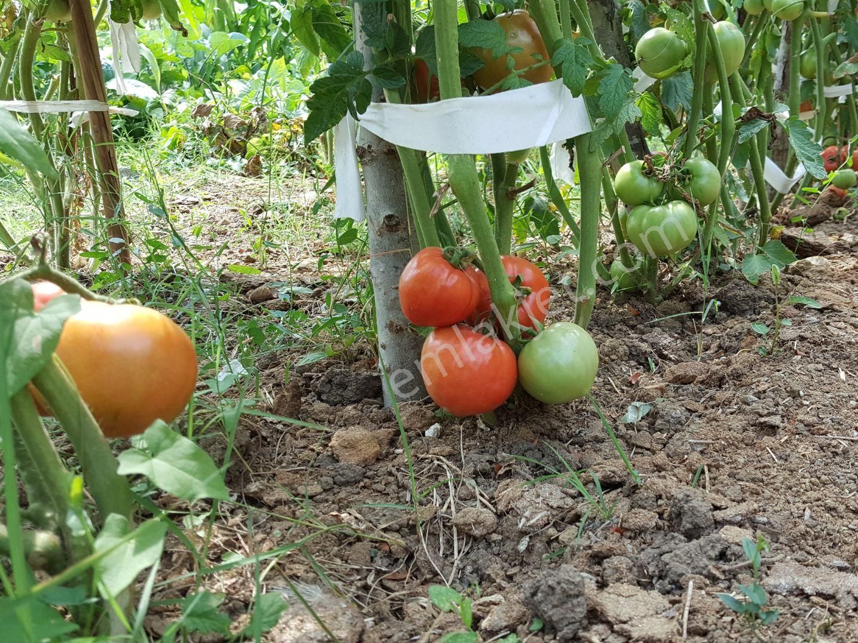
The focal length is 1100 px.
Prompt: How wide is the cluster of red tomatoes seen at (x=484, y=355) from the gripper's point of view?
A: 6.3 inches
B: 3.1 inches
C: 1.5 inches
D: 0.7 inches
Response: A

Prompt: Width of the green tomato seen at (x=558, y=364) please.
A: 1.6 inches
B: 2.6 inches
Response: B

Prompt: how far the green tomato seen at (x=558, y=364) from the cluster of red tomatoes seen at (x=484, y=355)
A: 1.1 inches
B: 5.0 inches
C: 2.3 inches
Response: C

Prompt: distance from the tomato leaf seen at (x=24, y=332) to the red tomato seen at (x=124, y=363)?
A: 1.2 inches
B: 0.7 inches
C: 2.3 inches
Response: C

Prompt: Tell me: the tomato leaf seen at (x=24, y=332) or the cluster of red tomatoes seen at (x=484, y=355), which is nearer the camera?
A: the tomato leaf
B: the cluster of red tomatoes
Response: A

